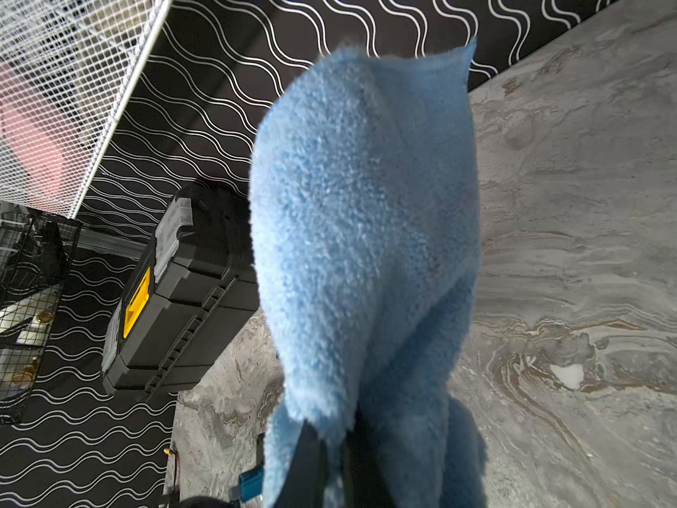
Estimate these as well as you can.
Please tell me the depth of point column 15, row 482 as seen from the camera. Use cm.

Point column 15, row 482 sits about 56.0 cm away.

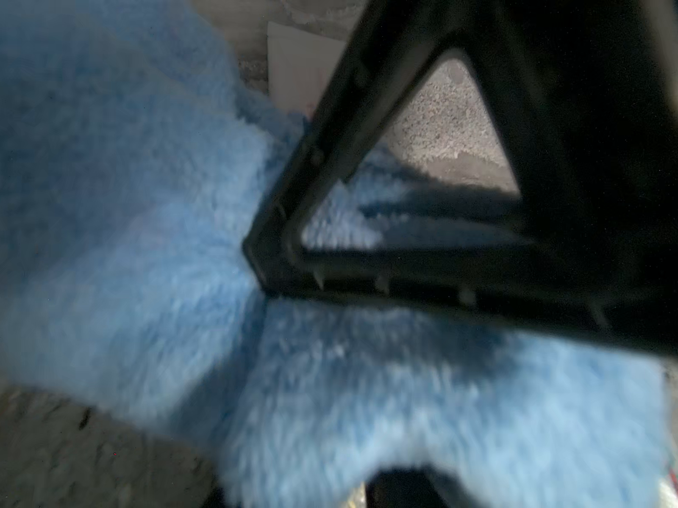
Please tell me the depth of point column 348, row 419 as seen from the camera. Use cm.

Point column 348, row 419 sits about 6.0 cm away.

